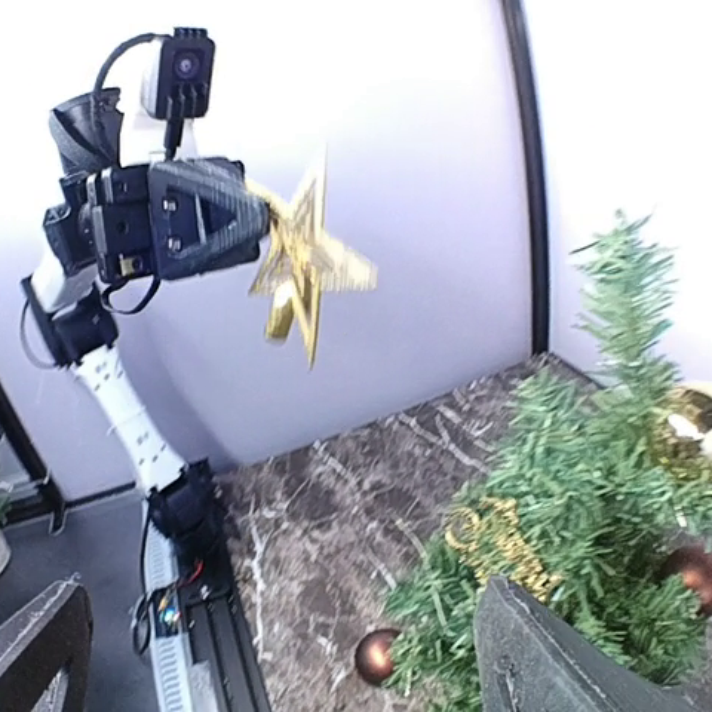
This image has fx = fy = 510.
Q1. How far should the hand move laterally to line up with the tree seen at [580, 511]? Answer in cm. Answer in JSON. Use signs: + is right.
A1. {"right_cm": 12.3}

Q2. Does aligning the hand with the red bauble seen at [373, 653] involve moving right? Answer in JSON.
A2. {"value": true}

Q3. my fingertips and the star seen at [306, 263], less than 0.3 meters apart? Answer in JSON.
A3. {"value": true}

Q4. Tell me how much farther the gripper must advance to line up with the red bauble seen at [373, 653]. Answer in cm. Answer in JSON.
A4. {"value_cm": 13.7}

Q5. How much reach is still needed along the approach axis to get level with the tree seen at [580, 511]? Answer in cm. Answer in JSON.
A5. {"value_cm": 7.2}

